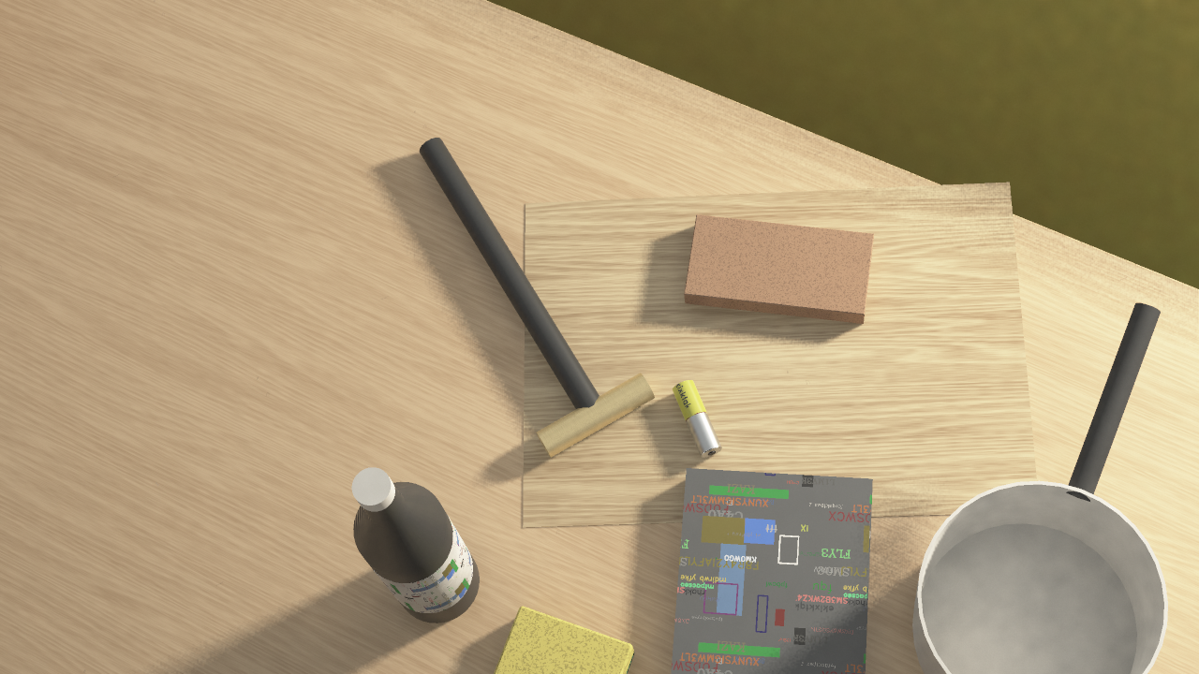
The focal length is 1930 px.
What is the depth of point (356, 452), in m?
1.788
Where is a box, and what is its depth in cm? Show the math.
Location: (779, 269)
Edges: (690, 258), (868, 278)
Size in pixels = √((868 − 690)² + (278 − 258)²) = 179 px
Actual size ≈ 16.6 cm
Depth = focal length × actual size ÷ size in pixels = 1930 × 16.6 ÷ 179 = 179.0 cm
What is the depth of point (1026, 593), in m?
1.682
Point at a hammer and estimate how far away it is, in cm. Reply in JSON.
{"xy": [535, 316], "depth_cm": 179.2}
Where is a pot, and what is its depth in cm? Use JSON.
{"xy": [1047, 565], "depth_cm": 168.9}
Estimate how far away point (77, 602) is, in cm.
176.0
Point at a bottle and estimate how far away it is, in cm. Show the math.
Location: (413, 547)
Edges: (374, 570), (447, 516)
Size in pixels = √((447 − 374)² + (570 − 516)²) = 91 px
Actual size ≈ 7.2 cm
Depth = focal length × actual size ÷ size in pixels = 1930 × 7.2 ÷ 91 = 152.7 cm
